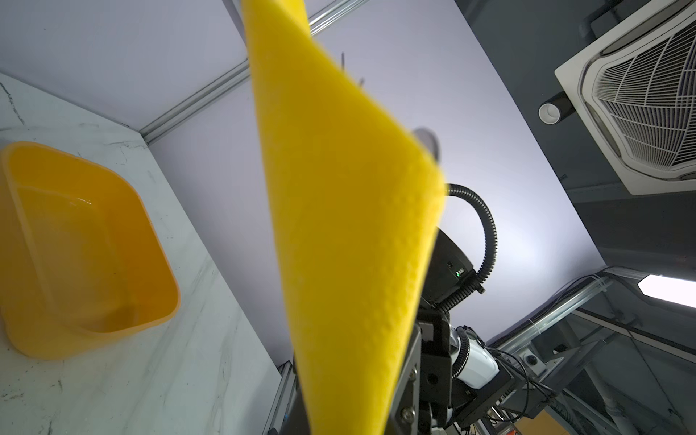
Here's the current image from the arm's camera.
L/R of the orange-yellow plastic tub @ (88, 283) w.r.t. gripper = left
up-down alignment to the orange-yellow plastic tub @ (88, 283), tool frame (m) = 0.136 down
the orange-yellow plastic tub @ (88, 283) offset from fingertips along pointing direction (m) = 0.197
